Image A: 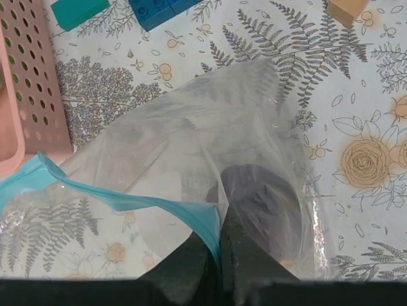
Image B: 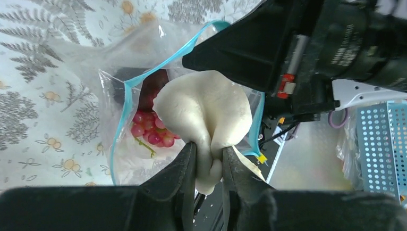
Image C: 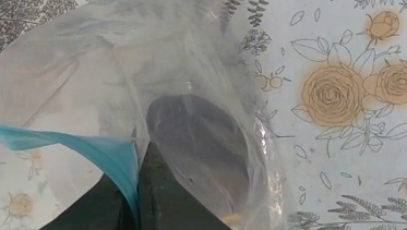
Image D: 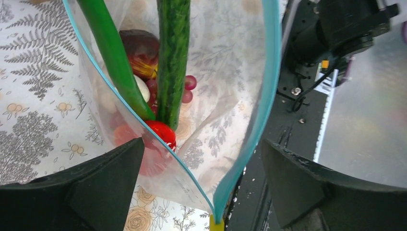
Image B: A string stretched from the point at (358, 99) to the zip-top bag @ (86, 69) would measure 43 cm.
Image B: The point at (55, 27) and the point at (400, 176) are 95 cm apart.
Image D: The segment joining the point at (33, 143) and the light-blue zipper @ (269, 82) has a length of 31 cm.
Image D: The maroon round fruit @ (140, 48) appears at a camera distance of 25 cm.
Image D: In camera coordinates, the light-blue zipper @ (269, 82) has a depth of 12 cm.
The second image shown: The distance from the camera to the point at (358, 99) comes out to 37 cm.
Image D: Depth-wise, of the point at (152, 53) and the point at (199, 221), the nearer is the point at (152, 53).
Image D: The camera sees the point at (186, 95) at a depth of 32 cm.
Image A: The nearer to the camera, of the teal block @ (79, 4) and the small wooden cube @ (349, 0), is the small wooden cube.
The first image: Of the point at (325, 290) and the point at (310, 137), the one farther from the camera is the point at (310, 137).
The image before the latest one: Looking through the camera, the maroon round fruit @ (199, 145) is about 33 cm away.
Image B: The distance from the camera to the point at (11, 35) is 30 cm.
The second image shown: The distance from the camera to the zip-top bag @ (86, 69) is 33 cm.
